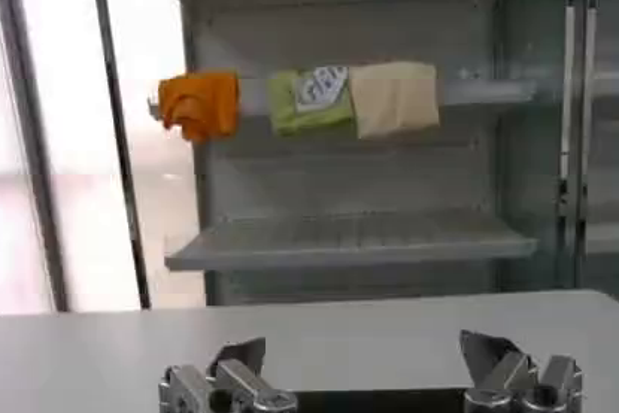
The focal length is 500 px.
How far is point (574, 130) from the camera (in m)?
1.025
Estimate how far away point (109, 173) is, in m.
1.796
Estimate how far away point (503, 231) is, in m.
1.281
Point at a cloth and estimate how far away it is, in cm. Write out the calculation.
Location: (394, 85)
Edges: (354, 104), (435, 94)
Size in pixels = √((435 − 354)² + (104 − 94)²) = 82 px
Actual size ≈ 18.6 cm
Distance from the camera = focal length × actual size ÷ size in pixels = 500 × 18.6 ÷ 82 = 113.4 cm
